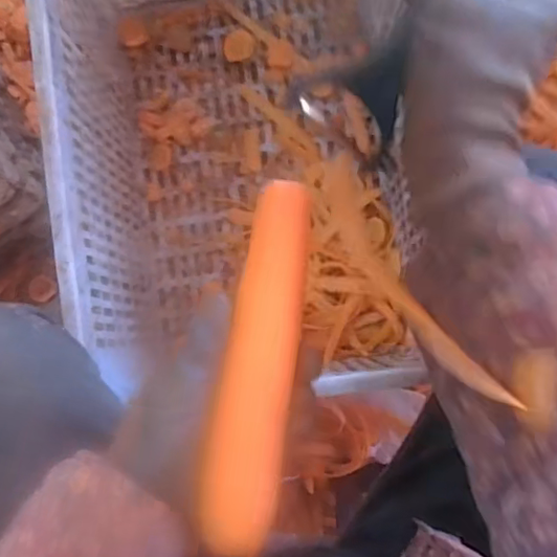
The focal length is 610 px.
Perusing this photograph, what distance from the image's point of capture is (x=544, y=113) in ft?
2.708

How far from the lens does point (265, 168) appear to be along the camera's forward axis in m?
0.821

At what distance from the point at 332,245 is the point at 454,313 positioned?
510 millimetres

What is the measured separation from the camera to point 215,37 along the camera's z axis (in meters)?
0.851

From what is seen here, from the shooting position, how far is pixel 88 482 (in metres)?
0.285

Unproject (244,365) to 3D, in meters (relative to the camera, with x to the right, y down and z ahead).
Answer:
(-0.017, 0.045, 0.300)

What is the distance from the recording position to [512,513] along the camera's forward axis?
260mm

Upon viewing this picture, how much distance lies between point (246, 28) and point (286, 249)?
62.8cm

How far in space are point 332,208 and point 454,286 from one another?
0.525 meters

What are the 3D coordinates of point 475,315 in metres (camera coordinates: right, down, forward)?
(0.084, 0.018, 0.269)

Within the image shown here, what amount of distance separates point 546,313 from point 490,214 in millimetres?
49

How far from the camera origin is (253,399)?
298 mm

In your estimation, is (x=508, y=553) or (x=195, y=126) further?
(x=195, y=126)

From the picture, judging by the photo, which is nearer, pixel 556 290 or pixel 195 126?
pixel 556 290

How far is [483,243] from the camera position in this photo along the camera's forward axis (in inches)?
10.68

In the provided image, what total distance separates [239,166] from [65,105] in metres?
0.298

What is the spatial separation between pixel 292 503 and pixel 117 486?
0.528 metres

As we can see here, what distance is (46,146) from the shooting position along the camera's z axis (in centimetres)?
54.9

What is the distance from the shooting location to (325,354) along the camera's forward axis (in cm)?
72.9

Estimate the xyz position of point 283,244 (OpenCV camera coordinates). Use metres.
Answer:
(0.002, -0.015, 0.314)
